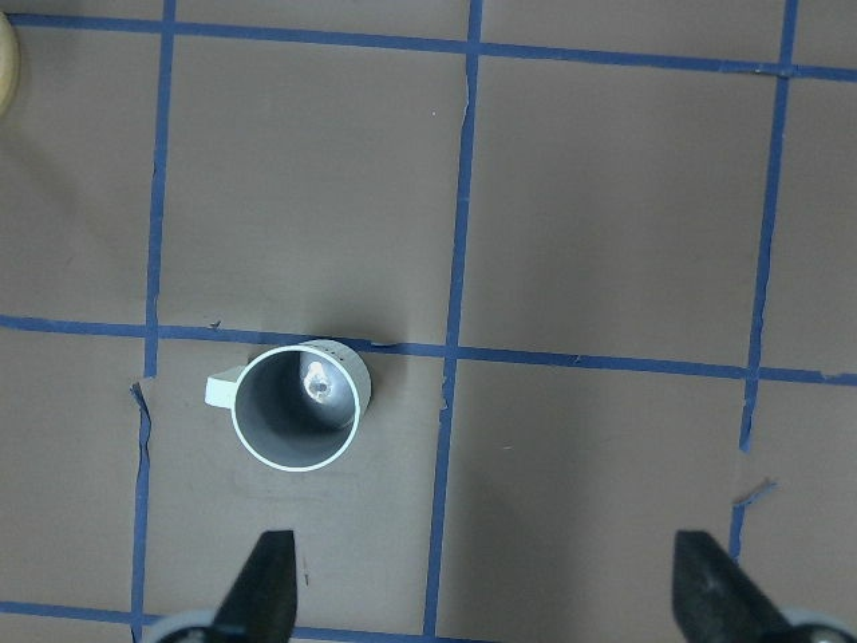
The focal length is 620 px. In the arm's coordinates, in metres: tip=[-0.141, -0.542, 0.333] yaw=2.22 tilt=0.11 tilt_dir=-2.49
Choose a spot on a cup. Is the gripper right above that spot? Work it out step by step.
Cup: at (296, 402)
Where the gripper would land: (452, 396)
Offset right in the image ≈ -0.125 m
Offset up in the image ≈ -0.002 m
Image right, in the arm's axes = (cos(yaw), sin(yaw)) = (cos(2.22), sin(2.22)) = (-0.605, 0.797)
Image up, in the arm's axes = (-sin(yaw), cos(yaw)) = (-0.797, -0.605)
Move = offset right × image right + offset up × image up = -0.125 × (-0.605, 0.797) + (-0.002) × (-0.797, -0.605) = (0.077, -0.098) m
Target = tip + move = (-0.141, -0.542) + (0.077, -0.098) = (-0.064, -0.640) m
Length of the move = √(0.077² + (-0.098)²) = 0.125 m
Lined up (within 0.02 m)? 0.125 ≥ 0.02, so no
